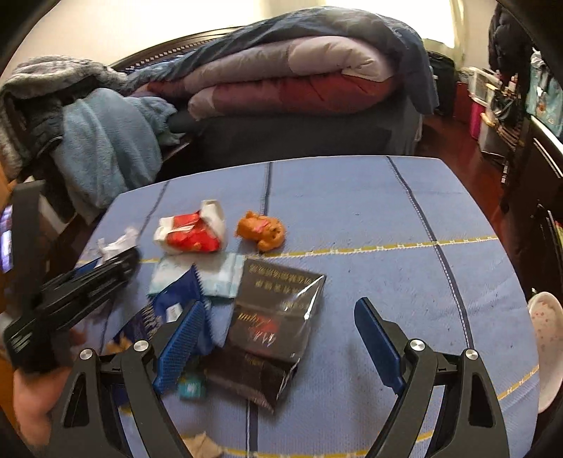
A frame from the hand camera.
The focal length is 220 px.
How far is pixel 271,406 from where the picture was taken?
9.3 centimeters
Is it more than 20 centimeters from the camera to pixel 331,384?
No
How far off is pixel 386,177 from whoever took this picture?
22.8 centimeters
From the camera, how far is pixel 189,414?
10.7 centimeters
